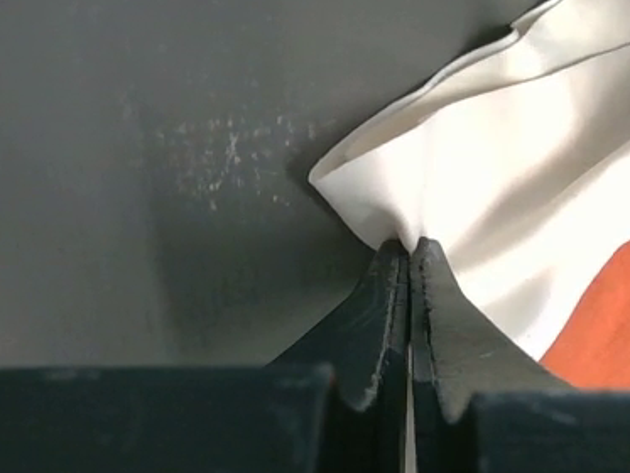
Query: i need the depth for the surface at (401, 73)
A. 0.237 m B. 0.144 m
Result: B
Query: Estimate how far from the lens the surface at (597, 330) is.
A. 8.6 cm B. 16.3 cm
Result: B
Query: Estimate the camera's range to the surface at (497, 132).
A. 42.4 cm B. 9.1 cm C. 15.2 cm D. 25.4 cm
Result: C
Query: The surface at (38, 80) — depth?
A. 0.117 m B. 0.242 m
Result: A
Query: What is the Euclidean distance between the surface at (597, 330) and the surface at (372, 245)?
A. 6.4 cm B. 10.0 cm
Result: A
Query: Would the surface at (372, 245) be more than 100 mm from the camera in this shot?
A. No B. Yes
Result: B
